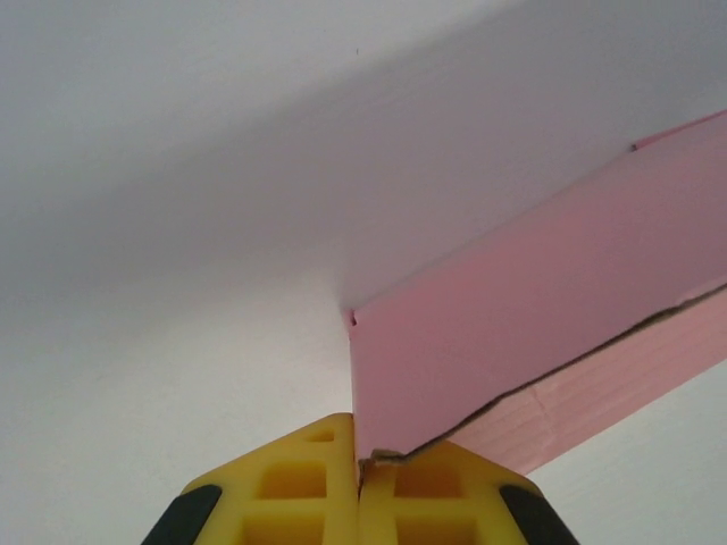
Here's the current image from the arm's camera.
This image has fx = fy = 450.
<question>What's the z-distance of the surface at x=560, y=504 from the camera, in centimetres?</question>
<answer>~20.9 centimetres</answer>
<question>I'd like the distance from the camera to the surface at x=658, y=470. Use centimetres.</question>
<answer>~21.2 centimetres</answer>
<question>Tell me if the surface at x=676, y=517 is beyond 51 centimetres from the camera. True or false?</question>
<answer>false</answer>
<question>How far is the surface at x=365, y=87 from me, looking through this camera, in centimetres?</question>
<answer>~18.9 centimetres</answer>
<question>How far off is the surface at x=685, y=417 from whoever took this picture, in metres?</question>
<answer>~0.211 metres</answer>
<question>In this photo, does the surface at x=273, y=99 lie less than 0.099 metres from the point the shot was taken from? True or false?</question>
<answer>false</answer>
